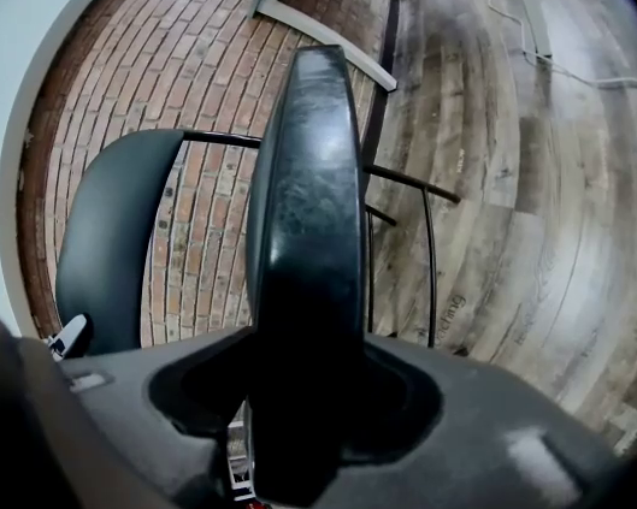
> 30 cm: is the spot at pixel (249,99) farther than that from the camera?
Yes
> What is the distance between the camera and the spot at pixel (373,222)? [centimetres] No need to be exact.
It's about 79 cm away.
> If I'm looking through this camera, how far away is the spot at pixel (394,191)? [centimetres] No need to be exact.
Looks like 71 cm.
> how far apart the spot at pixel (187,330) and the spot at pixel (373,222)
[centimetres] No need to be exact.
About 92 cm, straight-line.
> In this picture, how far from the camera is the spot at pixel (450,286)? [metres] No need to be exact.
Roughly 0.51 m from the viewpoint.
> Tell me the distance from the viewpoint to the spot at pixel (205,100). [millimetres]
It's 403 mm away.
